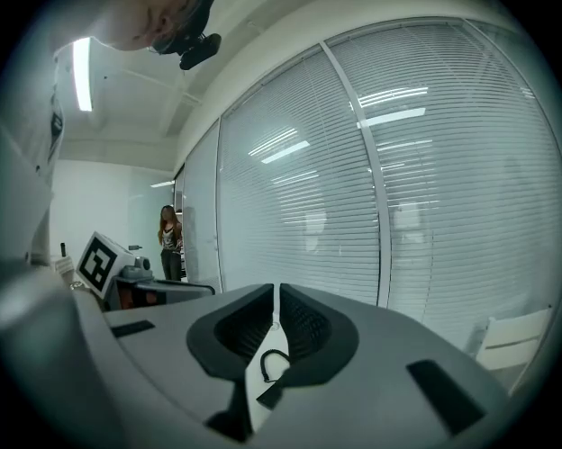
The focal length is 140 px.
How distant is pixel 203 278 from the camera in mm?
1314

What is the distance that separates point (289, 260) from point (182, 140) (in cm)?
305.3

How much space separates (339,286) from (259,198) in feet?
1.965

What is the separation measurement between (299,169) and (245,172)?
40.7 cm

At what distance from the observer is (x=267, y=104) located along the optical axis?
72.1 centimetres

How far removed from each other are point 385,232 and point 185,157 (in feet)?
8.606

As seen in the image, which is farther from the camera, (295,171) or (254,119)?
(254,119)

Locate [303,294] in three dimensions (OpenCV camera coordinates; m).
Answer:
(0.015, 0.048, 0.087)

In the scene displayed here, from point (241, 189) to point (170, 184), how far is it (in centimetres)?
269.4

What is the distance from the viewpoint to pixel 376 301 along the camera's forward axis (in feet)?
1.369

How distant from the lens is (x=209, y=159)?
1.211 meters

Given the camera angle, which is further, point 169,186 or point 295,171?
point 169,186

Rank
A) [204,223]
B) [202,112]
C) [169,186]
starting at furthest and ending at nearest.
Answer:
1. [169,186]
2. [202,112]
3. [204,223]

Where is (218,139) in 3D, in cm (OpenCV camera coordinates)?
(-58.7, -79.7, 107.8)

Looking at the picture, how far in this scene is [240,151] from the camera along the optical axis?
872mm

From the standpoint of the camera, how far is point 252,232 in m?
0.801

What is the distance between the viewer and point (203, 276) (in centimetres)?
131.3

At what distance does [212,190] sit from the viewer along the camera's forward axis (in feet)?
3.714

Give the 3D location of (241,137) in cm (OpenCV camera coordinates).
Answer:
(-28.9, -64.0, 87.2)

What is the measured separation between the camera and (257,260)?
2.581 feet

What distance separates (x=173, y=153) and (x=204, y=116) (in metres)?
1.759

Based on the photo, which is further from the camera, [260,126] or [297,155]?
[260,126]

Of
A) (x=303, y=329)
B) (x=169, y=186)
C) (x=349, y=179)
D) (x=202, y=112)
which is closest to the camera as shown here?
(x=303, y=329)
